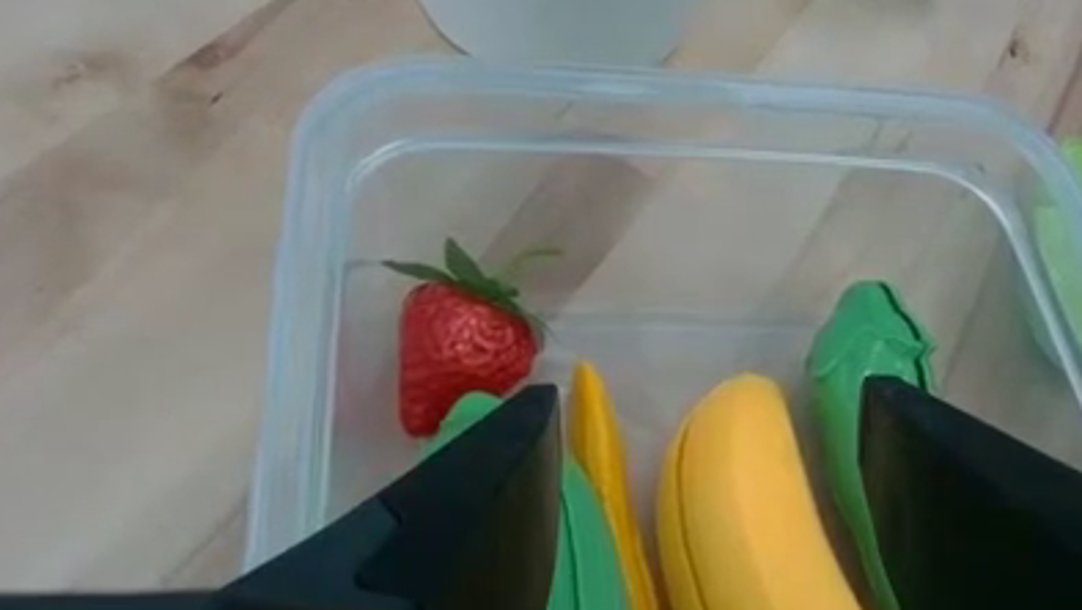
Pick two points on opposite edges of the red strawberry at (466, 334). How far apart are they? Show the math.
Actual size ≈ 3.1 cm
Endpoints: (398, 341), (540, 328)
Size in pixels = √((540 - 398)² + (341 - 328)²) = 143 px
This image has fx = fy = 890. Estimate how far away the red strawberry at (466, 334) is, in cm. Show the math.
Depth = focal length × actual size / size in pixels = 890 × 3.1 / 143 = 19.3 cm
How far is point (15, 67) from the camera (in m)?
0.237
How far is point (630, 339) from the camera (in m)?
0.232
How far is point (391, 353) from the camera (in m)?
0.201
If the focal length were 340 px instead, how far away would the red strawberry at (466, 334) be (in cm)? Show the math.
Depth = focal length × actual size / size in pixels = 340 × 3.1 / 143 = 7.4 cm
